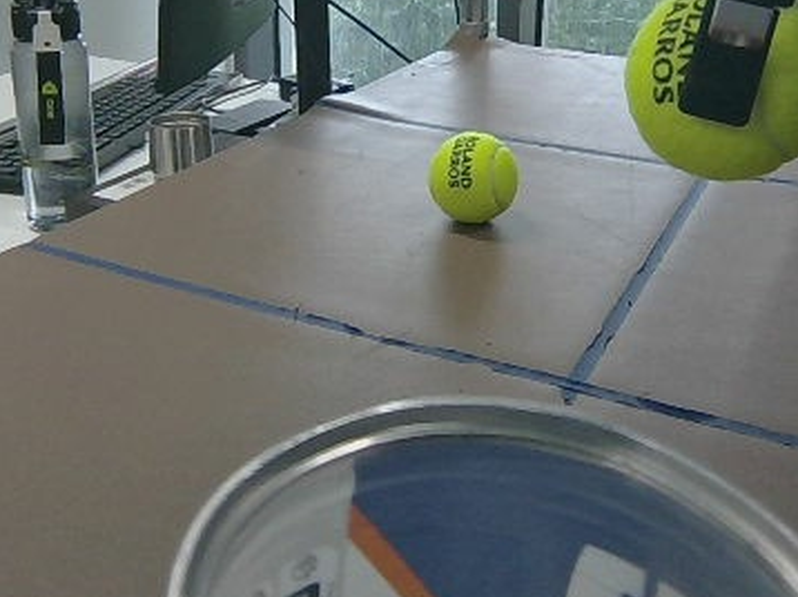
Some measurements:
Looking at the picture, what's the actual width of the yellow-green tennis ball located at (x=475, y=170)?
0.07 metres.
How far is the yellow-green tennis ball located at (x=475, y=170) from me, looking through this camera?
0.77 metres.
